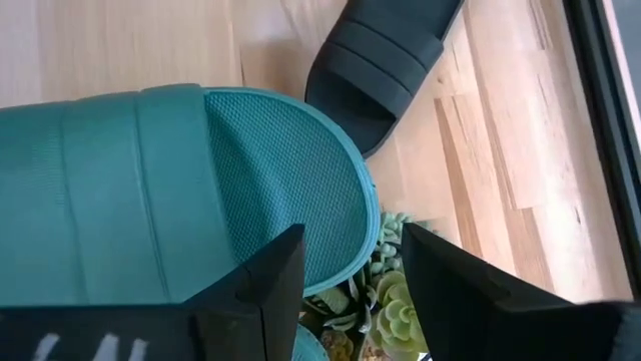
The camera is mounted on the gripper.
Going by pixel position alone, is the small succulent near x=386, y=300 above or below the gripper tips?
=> below
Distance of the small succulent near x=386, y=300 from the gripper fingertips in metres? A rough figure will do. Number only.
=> 0.14
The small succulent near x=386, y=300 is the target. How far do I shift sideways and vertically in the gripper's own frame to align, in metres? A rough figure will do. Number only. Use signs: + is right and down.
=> [0.03, 0.10]
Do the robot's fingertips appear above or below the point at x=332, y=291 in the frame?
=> above
